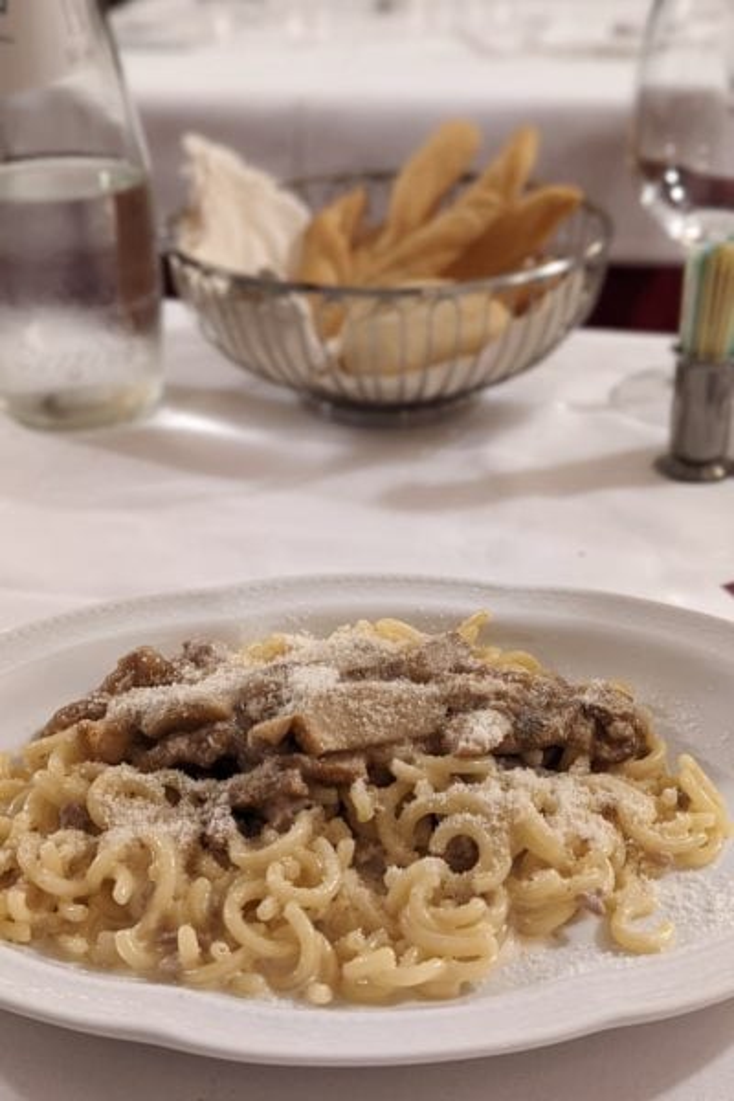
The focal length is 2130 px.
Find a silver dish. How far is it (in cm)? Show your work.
Pixel: (399, 322)
Endpoints: (204, 333), (593, 303)
Span in the image = √((593 - 204)² + (333 - 303)²) = 390 px
Real span ≈ 18.5 cm
Depth = focal length · real span / span in the image = 2130 · 18.5 / 390 = 101.0 cm
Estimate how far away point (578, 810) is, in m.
0.74
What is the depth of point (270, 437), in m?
1.05
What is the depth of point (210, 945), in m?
0.72
